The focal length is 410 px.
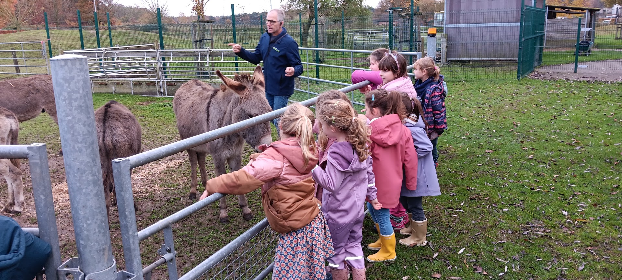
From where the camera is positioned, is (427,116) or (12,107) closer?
(427,116)

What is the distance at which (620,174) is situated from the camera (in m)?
5.56

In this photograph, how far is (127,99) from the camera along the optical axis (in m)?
13.0

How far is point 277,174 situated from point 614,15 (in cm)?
3070

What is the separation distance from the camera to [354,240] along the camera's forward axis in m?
3.08

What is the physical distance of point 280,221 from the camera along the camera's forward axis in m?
2.51

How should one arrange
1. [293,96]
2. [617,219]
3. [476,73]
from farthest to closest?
[476,73] → [293,96] → [617,219]

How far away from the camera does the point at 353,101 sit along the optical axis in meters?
7.59

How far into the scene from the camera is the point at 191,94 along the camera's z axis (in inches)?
229

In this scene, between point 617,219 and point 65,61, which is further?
point 617,219

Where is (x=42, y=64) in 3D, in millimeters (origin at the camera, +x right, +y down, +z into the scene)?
(-13669, -3852, 21031)

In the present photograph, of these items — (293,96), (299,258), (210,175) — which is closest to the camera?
(299,258)

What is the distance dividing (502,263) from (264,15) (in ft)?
54.4

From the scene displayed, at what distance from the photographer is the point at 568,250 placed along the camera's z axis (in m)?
3.86

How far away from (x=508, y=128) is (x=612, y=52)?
12.9 metres

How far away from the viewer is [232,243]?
2.42 meters

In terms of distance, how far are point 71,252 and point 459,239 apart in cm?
391

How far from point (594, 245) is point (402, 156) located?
214 cm

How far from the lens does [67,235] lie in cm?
447

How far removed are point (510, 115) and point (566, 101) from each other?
6.52 feet

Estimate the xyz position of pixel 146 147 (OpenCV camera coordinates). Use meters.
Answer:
(-3.11, 0.14, 7.81)

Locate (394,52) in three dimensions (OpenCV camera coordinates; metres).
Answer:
(0.92, -0.96, 4.57)

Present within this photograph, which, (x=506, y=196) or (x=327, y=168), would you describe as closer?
(x=327, y=168)
